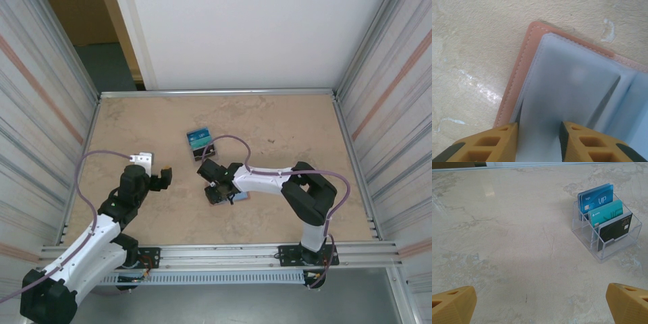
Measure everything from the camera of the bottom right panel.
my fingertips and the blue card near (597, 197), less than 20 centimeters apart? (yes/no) no
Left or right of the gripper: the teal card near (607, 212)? right
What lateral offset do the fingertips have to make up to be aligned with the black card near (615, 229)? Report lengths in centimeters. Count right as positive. +15.0
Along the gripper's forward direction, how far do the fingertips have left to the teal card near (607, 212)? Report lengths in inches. 7.6
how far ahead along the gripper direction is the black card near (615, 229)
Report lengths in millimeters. 173
